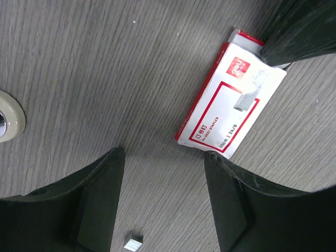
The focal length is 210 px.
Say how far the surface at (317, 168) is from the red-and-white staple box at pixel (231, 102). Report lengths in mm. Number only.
95

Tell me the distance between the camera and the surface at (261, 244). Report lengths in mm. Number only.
68

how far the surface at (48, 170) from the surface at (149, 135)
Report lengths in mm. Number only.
86

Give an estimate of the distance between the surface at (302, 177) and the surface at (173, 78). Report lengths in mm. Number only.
128

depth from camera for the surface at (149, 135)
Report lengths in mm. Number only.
146

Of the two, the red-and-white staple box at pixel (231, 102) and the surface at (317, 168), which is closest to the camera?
red-and-white staple box at pixel (231, 102)

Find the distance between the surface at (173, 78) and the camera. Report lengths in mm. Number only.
130

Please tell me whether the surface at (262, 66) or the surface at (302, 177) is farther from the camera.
surface at (302, 177)

